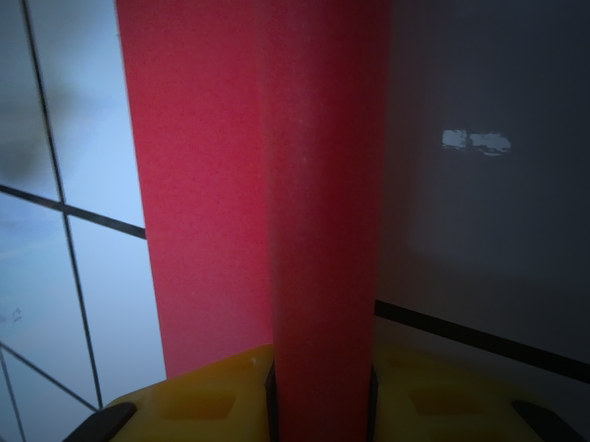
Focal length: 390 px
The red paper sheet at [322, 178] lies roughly 2.2 inches from the fingertips.
